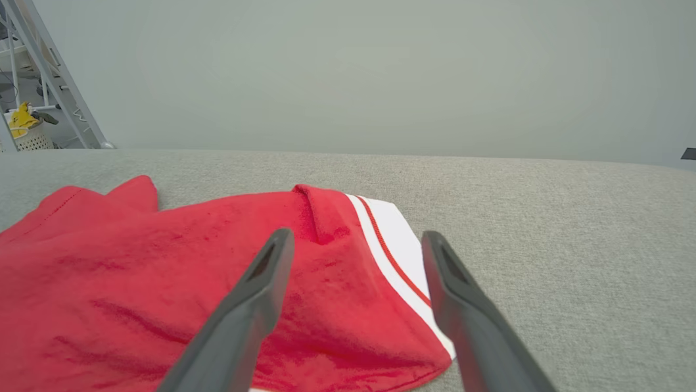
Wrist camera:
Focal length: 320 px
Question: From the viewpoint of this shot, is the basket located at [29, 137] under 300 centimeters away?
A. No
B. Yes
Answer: B

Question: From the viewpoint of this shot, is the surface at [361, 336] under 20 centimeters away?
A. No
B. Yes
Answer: B

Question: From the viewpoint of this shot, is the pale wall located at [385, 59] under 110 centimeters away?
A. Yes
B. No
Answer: A

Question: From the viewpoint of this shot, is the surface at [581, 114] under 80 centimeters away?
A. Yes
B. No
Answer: A

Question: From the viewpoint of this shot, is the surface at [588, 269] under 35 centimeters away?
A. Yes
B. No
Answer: A

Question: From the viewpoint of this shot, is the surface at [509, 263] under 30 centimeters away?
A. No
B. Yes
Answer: B

